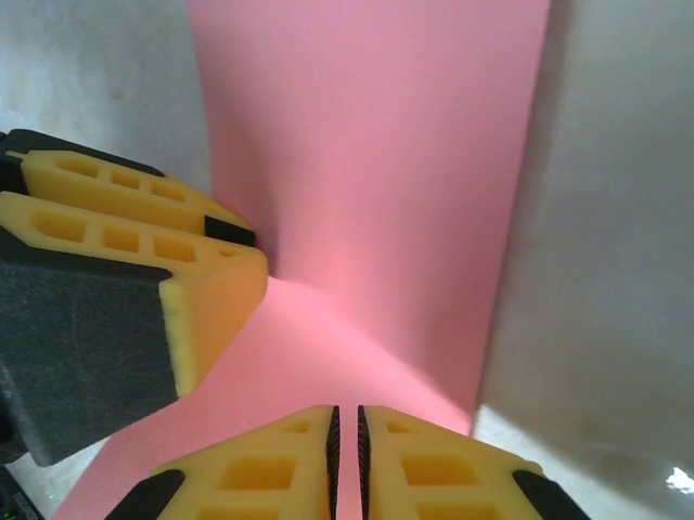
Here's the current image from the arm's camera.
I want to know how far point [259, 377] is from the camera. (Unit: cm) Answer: It's roughly 14.7 cm from the lens.
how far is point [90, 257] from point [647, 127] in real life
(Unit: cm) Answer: Just about 10.4 cm.
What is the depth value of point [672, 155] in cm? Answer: It's about 6.9 cm away.
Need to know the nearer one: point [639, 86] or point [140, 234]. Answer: That would be point [639, 86].
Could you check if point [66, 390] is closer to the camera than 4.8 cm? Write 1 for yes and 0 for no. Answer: 0
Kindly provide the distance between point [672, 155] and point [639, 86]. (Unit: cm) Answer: ~1.3 cm
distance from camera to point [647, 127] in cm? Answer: Depth: 7.1 cm.
